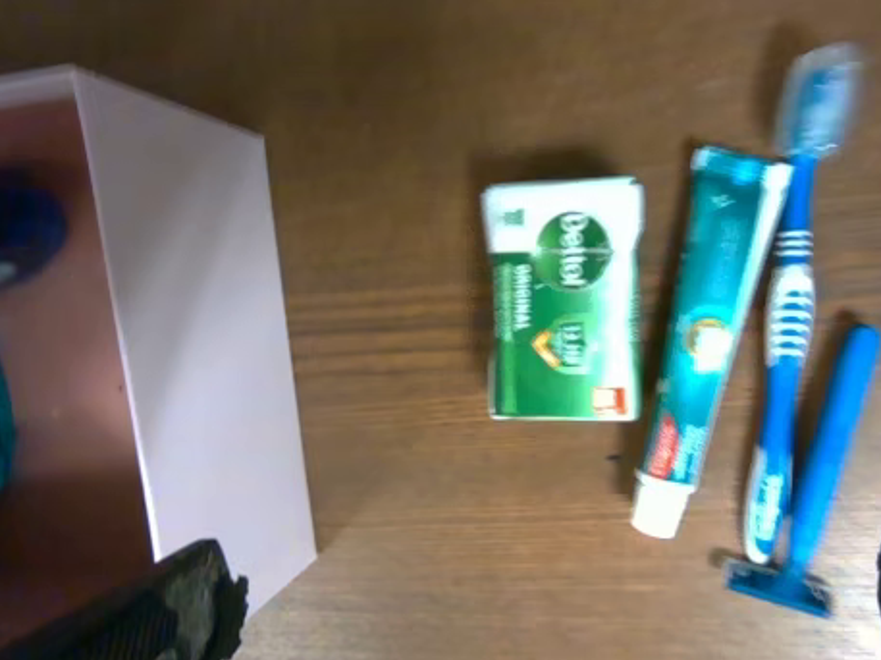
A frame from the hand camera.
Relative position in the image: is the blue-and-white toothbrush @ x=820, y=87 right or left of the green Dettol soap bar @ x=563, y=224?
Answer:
Right
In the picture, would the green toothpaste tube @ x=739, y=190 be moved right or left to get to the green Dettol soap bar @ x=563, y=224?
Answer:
Left
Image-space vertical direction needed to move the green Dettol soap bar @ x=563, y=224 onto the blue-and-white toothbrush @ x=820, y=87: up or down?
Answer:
Up
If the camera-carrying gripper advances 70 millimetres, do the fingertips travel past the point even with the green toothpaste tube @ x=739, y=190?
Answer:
No
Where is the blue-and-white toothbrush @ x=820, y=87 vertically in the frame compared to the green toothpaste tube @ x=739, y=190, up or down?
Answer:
Up
